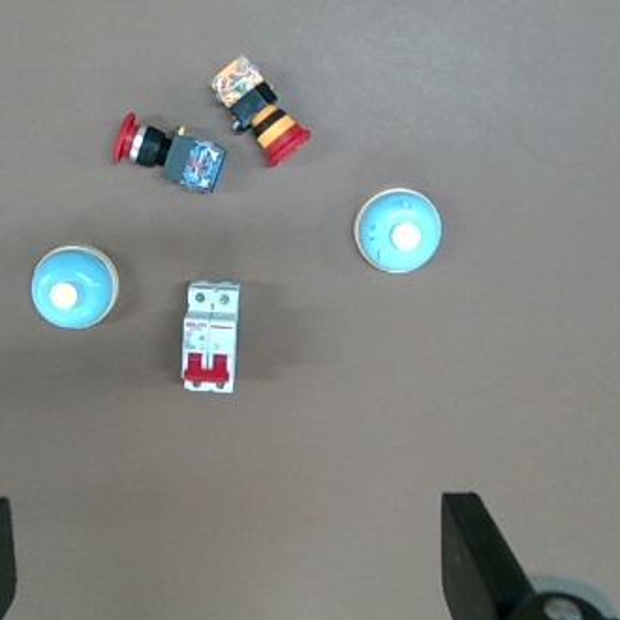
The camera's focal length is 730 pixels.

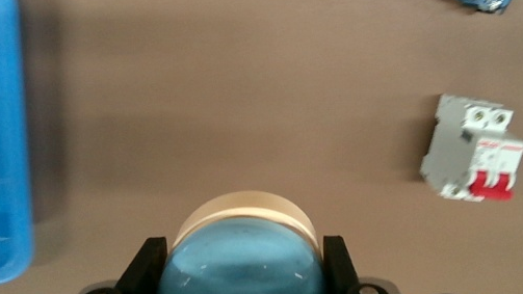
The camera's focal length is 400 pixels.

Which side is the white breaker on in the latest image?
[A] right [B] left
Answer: A
